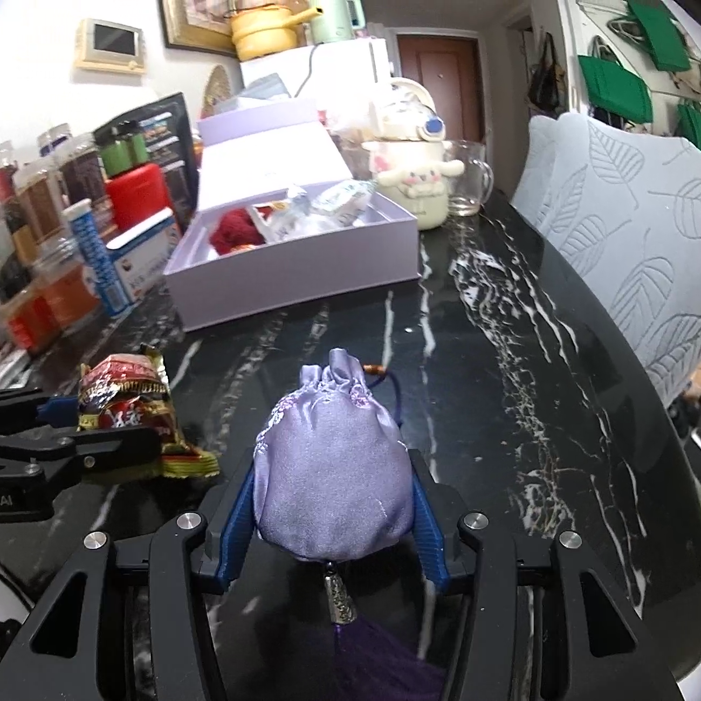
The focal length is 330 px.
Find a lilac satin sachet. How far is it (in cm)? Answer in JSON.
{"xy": [332, 495], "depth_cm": 9.0}
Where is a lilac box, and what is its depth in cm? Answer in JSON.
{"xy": [212, 290], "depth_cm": 25.9}
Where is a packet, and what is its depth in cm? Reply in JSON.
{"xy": [125, 390], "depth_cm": 13.3}
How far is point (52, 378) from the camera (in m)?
0.264
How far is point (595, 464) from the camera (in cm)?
13.4
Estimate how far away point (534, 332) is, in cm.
21.8
